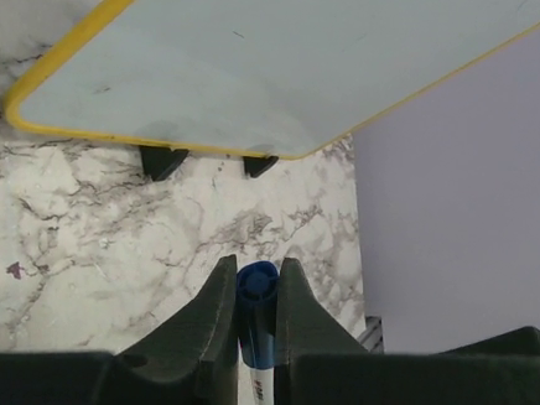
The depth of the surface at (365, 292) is 0.812 meters.
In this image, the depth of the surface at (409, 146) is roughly 0.768 meters.
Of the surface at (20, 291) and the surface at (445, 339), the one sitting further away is the surface at (445, 339).
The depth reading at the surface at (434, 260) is 0.761 meters.
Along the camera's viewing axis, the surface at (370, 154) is 0.796 meters out.
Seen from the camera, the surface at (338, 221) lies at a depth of 0.696 meters.
